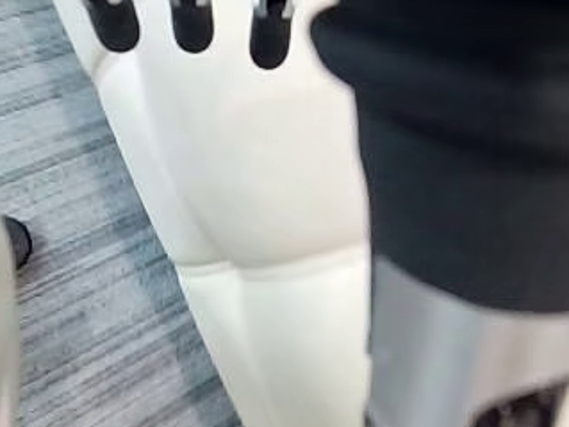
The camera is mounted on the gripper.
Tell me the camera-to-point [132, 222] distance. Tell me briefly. I'd estimate 610mm.
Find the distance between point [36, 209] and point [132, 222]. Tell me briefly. Around 104mm.
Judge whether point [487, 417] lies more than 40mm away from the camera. yep
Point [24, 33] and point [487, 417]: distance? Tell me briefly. About 626mm.
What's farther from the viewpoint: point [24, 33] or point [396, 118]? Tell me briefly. Point [24, 33] is more distant.
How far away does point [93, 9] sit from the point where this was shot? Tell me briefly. Maybe 137mm.
